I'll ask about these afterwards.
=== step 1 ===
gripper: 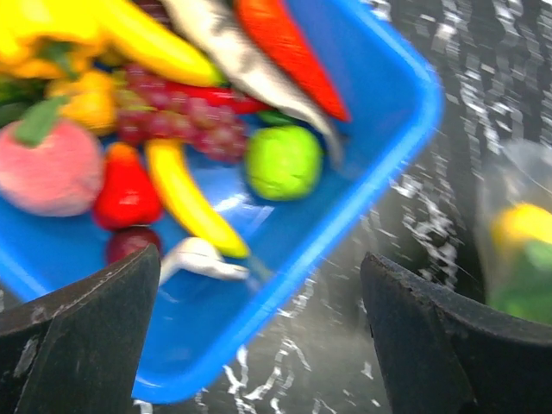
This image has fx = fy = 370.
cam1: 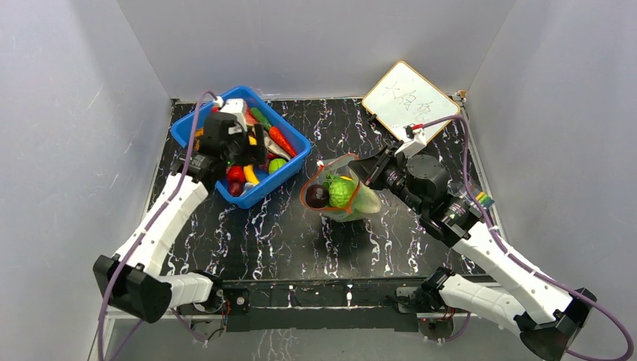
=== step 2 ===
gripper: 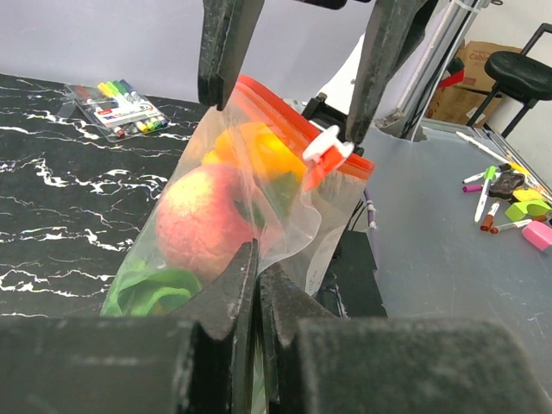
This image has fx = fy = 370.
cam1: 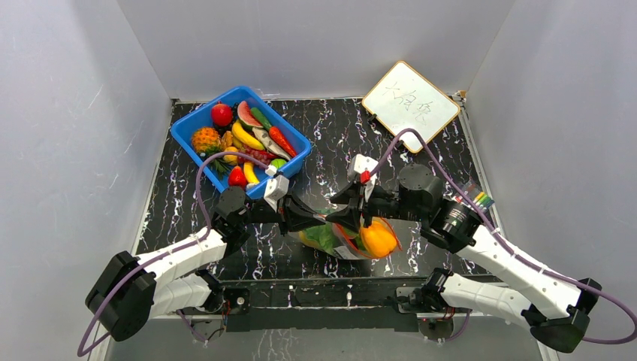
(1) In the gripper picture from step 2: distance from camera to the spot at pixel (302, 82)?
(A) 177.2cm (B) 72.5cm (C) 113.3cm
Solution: B
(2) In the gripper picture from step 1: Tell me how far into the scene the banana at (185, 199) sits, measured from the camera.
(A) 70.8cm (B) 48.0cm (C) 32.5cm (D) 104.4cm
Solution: C
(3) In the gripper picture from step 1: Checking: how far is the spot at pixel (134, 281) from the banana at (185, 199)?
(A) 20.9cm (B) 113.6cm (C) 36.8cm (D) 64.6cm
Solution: A
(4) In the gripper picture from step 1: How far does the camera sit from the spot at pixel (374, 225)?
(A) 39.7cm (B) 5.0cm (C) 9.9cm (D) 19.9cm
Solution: A
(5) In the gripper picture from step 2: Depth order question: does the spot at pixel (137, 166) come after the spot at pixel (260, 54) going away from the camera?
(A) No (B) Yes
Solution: A
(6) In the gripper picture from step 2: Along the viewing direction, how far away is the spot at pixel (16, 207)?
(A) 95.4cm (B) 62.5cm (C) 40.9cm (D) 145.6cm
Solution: C
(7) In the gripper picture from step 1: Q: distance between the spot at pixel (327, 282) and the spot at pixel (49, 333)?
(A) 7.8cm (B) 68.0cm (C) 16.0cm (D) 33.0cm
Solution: D
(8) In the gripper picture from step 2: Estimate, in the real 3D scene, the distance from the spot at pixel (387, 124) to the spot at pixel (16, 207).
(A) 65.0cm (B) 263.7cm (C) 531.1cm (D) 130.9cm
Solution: A
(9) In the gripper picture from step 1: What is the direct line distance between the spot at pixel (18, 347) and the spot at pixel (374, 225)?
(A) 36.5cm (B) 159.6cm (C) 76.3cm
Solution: A
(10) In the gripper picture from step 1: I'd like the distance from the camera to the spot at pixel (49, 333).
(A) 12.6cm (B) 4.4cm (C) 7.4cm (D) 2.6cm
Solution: C
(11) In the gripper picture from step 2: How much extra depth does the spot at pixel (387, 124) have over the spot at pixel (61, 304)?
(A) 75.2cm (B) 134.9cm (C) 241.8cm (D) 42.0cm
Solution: D
